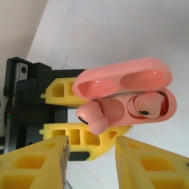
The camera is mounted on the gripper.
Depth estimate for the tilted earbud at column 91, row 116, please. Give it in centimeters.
approximately 9.9 cm
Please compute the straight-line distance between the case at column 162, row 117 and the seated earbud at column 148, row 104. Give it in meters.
approximately 0.014 m
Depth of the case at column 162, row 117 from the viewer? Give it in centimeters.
approximately 9.2 cm
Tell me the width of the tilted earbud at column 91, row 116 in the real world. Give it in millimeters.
approximately 12 mm
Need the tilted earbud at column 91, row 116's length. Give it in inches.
approximately 0.7 in
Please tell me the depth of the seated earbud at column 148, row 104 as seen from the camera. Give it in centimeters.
approximately 8.6 cm
